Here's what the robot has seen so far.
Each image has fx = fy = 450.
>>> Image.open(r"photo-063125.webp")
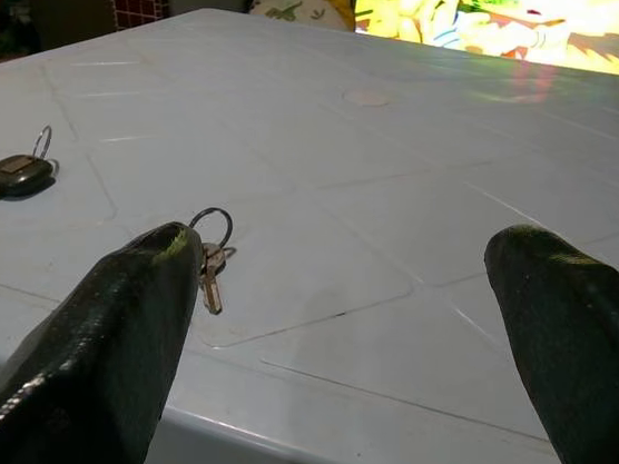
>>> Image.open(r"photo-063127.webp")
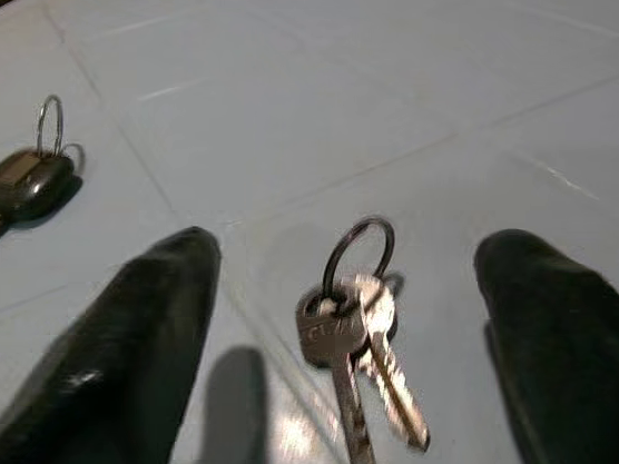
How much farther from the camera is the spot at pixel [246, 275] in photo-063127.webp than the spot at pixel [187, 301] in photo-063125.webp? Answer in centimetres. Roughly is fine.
5

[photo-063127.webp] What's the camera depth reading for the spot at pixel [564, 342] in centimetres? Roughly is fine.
7

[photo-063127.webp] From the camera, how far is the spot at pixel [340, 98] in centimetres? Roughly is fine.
21

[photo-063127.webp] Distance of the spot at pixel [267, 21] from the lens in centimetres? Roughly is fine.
30

